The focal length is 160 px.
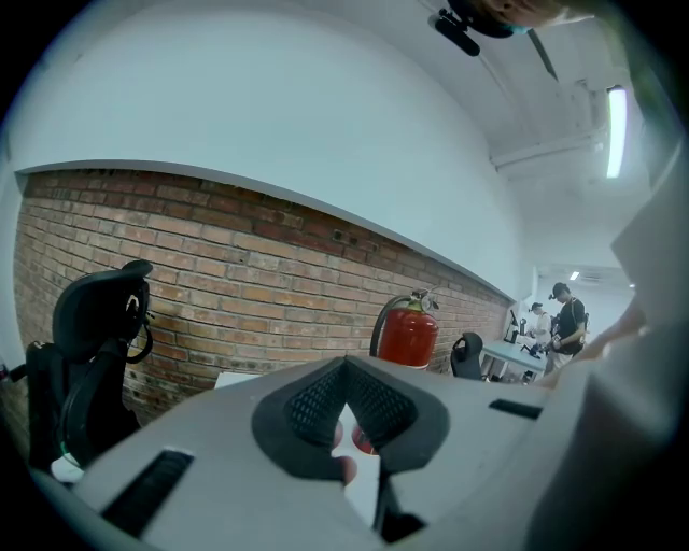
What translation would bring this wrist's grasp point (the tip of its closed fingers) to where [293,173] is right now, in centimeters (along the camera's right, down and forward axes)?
(-16.2, -36.9, 32.9)

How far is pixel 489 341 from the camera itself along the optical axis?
1518 mm

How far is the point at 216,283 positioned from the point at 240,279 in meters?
0.09

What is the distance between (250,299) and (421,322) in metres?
0.56

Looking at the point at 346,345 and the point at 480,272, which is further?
the point at 480,272

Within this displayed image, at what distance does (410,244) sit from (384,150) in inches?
17.08

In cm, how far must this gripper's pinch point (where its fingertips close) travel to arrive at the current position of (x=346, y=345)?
67.7

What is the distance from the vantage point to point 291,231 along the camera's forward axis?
1.953 ft

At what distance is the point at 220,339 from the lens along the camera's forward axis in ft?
1.65

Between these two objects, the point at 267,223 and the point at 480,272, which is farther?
the point at 480,272

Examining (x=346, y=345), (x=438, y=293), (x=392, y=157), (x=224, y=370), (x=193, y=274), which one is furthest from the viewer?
(x=438, y=293)

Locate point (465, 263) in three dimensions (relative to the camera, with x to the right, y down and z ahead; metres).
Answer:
(0.770, -0.086, 0.892)

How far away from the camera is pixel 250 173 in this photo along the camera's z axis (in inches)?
15.28

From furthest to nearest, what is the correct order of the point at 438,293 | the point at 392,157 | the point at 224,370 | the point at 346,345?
the point at 438,293 → the point at 346,345 → the point at 392,157 → the point at 224,370

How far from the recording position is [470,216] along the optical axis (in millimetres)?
891

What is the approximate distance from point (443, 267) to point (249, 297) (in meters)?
1.13

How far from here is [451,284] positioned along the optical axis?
3.533 ft

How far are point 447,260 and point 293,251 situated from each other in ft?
2.67

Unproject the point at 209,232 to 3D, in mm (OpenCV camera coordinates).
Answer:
(-474, -155, 470)

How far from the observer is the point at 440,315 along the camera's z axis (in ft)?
3.43

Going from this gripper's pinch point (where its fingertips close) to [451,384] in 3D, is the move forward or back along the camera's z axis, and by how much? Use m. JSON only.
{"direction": "back", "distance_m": 0.048}

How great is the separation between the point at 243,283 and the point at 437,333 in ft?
2.04

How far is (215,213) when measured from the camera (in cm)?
47.2

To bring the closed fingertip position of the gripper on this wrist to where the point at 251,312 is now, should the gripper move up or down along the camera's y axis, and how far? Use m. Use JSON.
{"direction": "down", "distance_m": 0.080}

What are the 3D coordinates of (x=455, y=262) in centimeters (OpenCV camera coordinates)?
(64.8, -8.5, 83.4)

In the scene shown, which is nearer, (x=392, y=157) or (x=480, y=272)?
(x=392, y=157)

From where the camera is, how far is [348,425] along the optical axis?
40.7 centimetres
